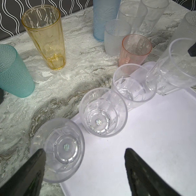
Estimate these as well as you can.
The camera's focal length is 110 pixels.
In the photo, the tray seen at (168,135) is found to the right of the gripper.
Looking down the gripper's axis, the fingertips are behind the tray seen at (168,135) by 5in.
